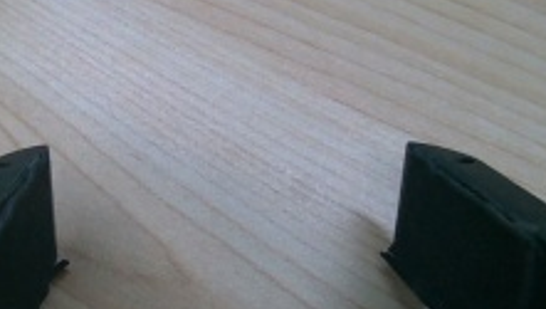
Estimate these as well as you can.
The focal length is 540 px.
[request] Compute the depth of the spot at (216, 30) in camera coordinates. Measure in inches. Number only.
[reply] 5.4
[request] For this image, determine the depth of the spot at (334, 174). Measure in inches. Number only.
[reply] 4.8
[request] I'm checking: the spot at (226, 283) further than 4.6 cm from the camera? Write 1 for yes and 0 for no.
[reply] 1
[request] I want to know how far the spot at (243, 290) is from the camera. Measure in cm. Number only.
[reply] 10.6
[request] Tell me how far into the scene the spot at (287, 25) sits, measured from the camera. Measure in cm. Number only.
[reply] 14.0
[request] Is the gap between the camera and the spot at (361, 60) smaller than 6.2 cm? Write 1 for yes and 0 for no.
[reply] 0
